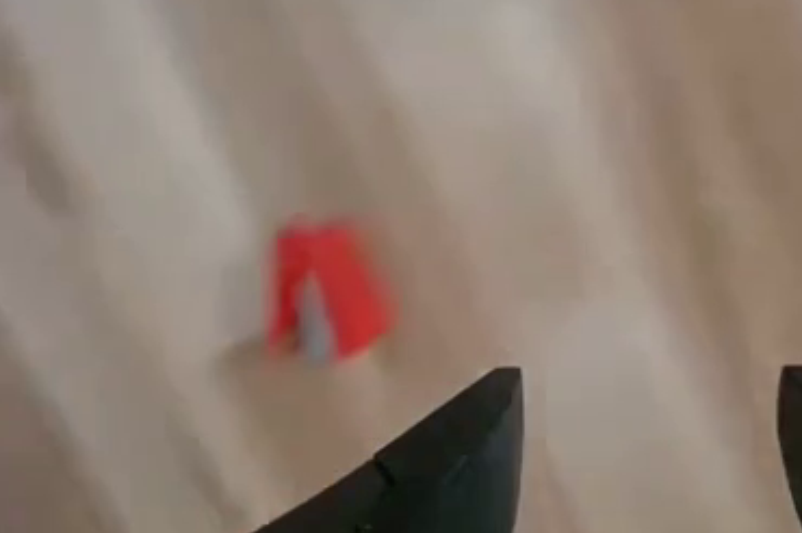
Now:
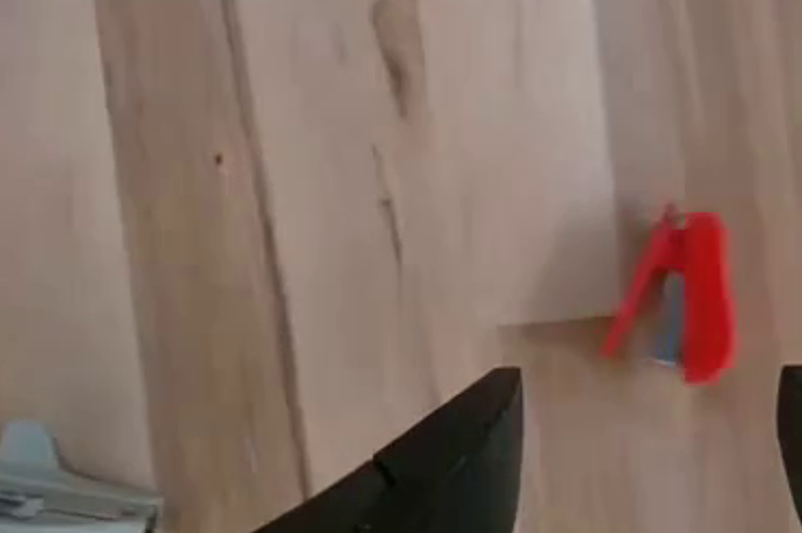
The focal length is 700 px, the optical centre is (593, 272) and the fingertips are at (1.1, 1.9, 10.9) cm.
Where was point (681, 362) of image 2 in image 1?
[345, 343]
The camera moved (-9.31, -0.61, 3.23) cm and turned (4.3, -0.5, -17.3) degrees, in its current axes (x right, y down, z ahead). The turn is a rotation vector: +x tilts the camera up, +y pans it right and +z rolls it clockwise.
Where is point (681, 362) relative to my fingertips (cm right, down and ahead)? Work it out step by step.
In image 1: (345, 343)
Lens distortion: small
With the camera's turn undone = (345, 343) rotated by (-4.3, 0.5, 17.3) degrees = (332, 319)
Parallax in x = 332 − 681 = -349 px
Pixels from centre = 332 − 593 = -261 px
Depth = (focal length × move right − pixels from centre × move ahead) / parallax = (700 × (-9.31) − (-261) × 3.23) / (-349) = (-6517 − (-843.03)) / (-349) = -5673.97 / (-349) = 16.3 cm
Right of the camera = (x − centre x) × depth / focal length = (681 − 593) × 16.3 / 700 = 2.0 cm
Down from the camera = (y − centre y) × depth / focal length = (362 − 272) × 16.3 / 700 = 2.1 cm
Offset = (right, down, depth) − fingertips = (2.0, 2.1, 16.3) − (1.1, 1.9, 10.9) = (0.9, 0.2, 5.4) cm
If I closed now, would that point be between the fingertips? no
